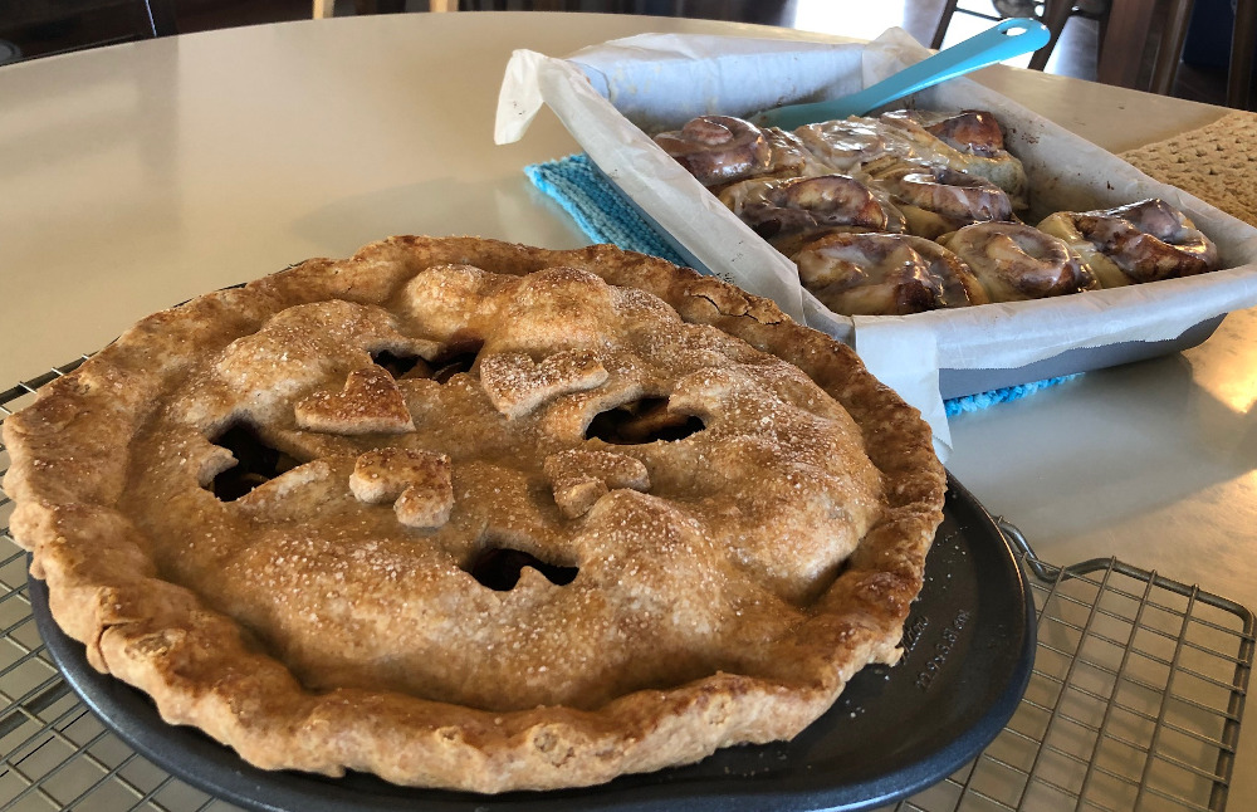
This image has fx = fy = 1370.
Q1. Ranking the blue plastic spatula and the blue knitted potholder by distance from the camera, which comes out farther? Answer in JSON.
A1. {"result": "blue plastic spatula"}

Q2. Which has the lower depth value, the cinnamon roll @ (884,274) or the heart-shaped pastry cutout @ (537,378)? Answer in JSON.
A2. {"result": "heart-shaped pastry cutout"}

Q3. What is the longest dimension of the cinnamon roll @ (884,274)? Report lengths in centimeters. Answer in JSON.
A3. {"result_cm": 8.1}

